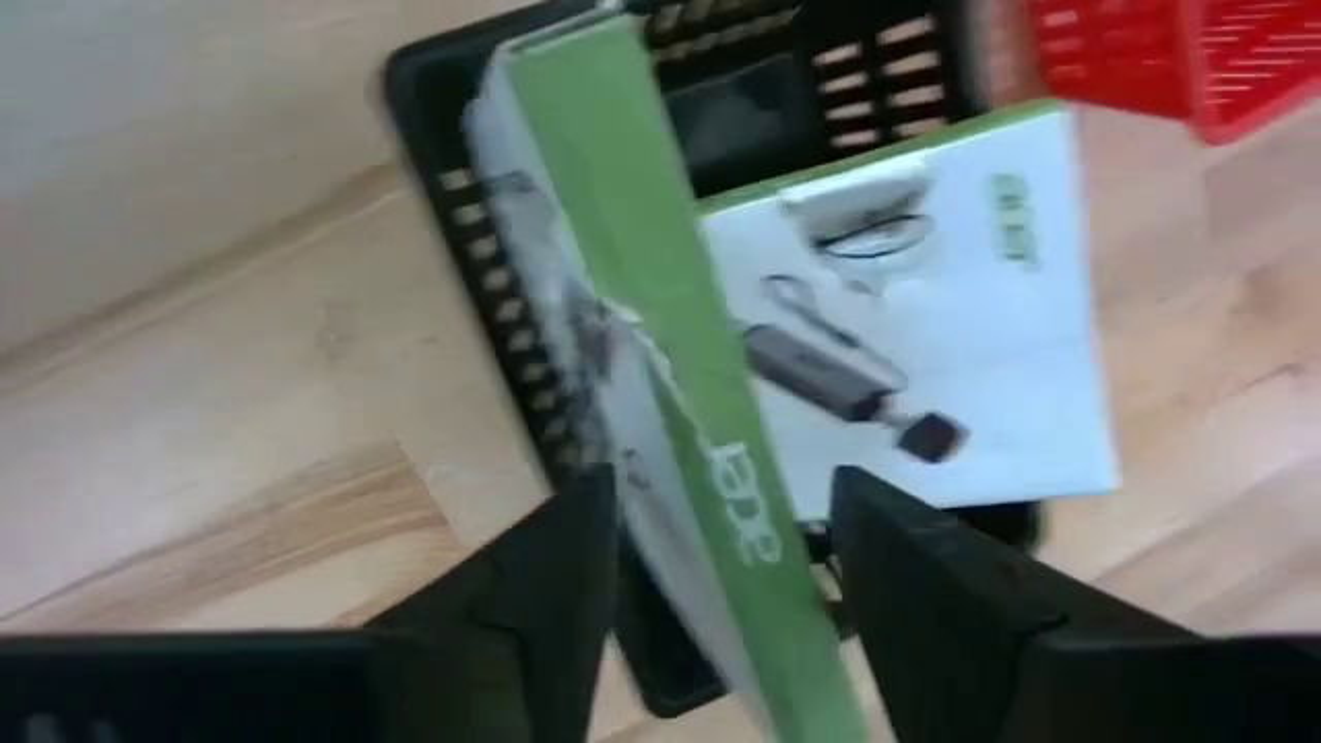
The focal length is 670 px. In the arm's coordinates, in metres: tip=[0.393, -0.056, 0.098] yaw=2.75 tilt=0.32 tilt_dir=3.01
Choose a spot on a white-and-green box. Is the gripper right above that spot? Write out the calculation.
White-and-green box: pixel (682, 413)
Spot straight below the gripper: (614, 371)
Error right in the image: about -0.010 m, ignoring height (the point only appears right of the landing spot because of the viewpoint)
Error up in the image: about 0.016 m, ignoring height (the point only appears below the landing spot because of the viewpoint)
Image right, in the arm's axes = (cos(yaw), sin(yaw)) = (cos(2.75), sin(2.75)) = (-0.924, 0.382)
Image up, in the arm's axes = (-sin(yaw), cos(yaw)) = (-0.382, -0.924)
Move = error right * image right + error up * image up = -0.010 * (-0.924, 0.382) + 0.016 * (-0.382, -0.924) = (0.003, -0.019) m
Goal = tip + move = (0.393, -0.056) + (0.003, -0.019) = (0.396, -0.075) m
Distance to move = sqrt(0.003^2 + (-0.019)^2) = 0.019 m
Lined up (within 0.02 m)? 0.019 < 0.02, so yes
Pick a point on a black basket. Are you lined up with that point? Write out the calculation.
Black basket: pixel (446, 124)
Spot straight below the gripper: (614, 371)
Error right in the image: about -0.039 m
Error up in the image: about 0.058 m
Image right, in the arm's axes = (cos(yaw), sin(yaw)) = (cos(2.75), sin(2.75)) = (-0.924, 0.382)
Image up, in the arm's axes = (-sin(yaw), cos(yaw)) = (-0.382, -0.924)
Move = error right * image right + error up * image up = -0.039 * (-0.924, 0.382) + 0.058 * (-0.382, -0.924) = (0.014, -0.068) m
Goal = tip + move = (0.393, -0.056) + (0.014, -0.068) = (0.407, -0.124) m
Distance to move = sqrt(0.014^2 + (-0.068)^2) = 0.069 m
Lined up (within 0.02 m)? 0.069 >= 0.02, so no
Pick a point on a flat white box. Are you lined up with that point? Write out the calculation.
Flat white box: pixel (931, 353)
Spot straight below the gripper: (614, 371)
Error right in the image: about 0.052 m
Error up in the image: about 0.015 m
Image right, in the arm's axes = (cos(yaw), sin(yaw)) = (cos(2.75), sin(2.75)) = (-0.924, 0.382)
Image up, in the arm's axes = (-sin(yaw), cos(yaw)) = (-0.382, -0.924)
Move = error right * image right + error up * image up = 0.052 * (-0.924, 0.382) + 0.015 * (-0.382, -0.924) = (-0.054, 0.006) m
Goal = tip + move = (0.393, -0.056) + (-0.054, 0.006) = (0.339, -0.050) m
Distance to move = sqrt((-0.054)^2 + 0.006^2) = 0.054 m
Lined up (within 0.02 m)? 0.054 >= 0.02, so no
